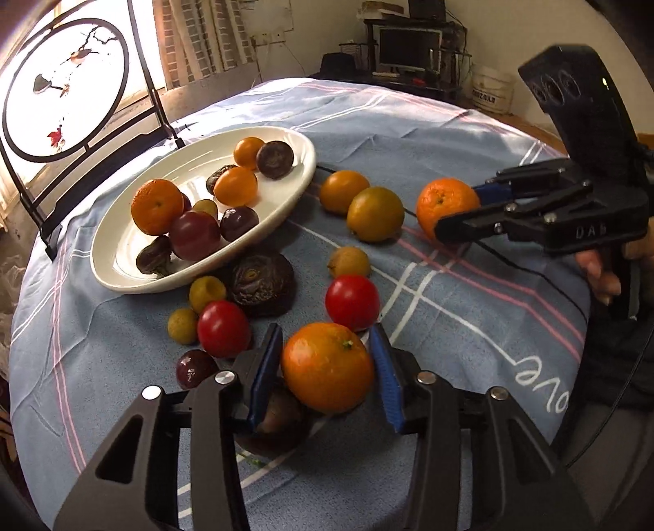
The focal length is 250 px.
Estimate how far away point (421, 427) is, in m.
0.062
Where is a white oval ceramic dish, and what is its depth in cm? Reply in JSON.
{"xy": [117, 246], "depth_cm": 20.0}
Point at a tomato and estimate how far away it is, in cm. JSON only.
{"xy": [352, 303], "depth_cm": 12.4}
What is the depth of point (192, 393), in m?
0.073
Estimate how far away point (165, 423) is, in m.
0.056
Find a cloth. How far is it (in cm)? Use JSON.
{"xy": [487, 316], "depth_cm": 12.1}
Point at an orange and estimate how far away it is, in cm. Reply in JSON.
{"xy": [328, 369], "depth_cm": 8.9}
